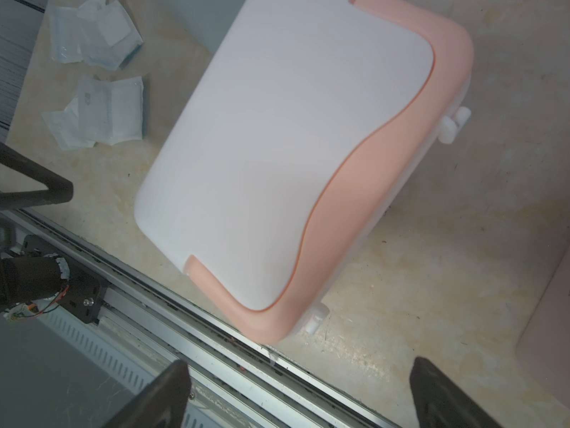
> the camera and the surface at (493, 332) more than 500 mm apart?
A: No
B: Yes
A: No
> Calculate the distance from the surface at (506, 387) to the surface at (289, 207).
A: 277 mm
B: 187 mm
A: 277 mm
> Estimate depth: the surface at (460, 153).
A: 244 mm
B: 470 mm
A: 244 mm
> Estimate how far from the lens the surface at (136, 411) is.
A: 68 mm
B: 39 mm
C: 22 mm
A: 68 mm
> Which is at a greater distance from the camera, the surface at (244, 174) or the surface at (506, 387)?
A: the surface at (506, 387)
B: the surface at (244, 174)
A: the surface at (506, 387)
